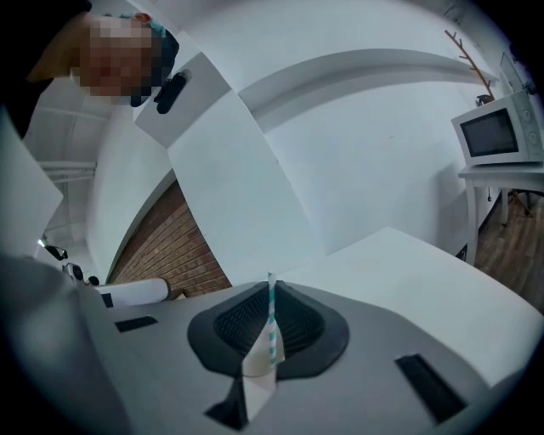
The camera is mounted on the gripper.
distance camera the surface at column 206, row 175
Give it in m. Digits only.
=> 0.435
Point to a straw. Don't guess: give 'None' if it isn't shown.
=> column 272, row 311
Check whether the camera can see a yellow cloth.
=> no
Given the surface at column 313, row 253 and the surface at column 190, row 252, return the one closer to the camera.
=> surface at column 313, row 253
